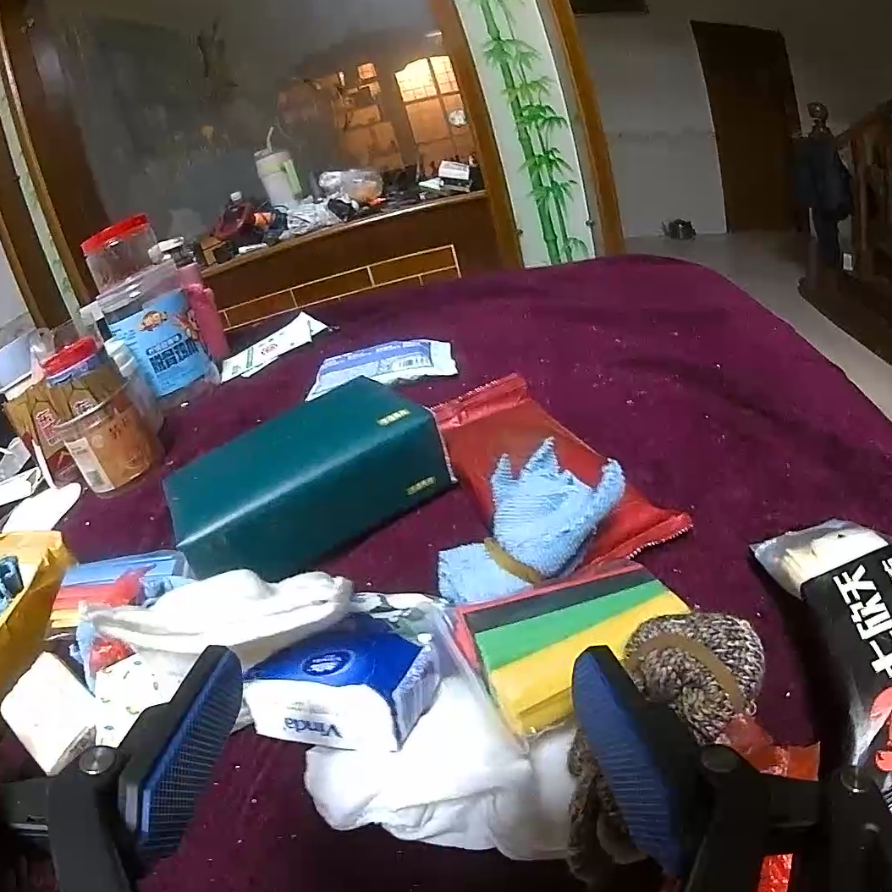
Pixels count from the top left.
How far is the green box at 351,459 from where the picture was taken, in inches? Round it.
approx. 10 in
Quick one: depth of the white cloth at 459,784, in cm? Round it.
approx. 13 cm
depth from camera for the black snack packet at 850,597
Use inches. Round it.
approx. 5 in
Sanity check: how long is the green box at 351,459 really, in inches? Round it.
approx. 5 in
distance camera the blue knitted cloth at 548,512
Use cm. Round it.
approx. 18 cm
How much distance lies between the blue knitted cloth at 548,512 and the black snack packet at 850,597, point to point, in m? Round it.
approx. 0.11 m
